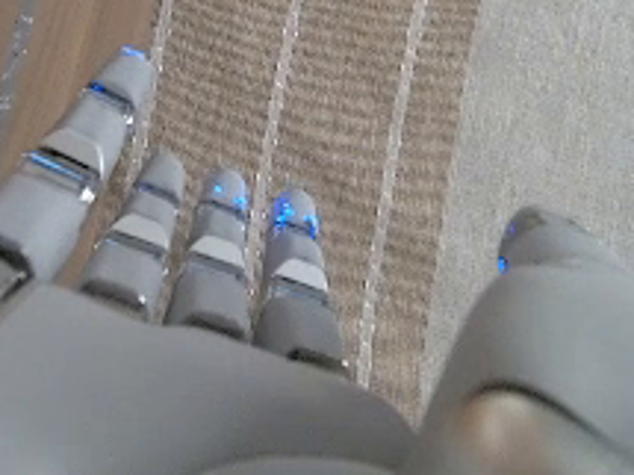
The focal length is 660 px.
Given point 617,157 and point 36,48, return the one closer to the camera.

point 36,48

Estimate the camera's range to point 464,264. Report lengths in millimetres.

594 millimeters

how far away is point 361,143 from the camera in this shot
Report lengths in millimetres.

578 millimeters

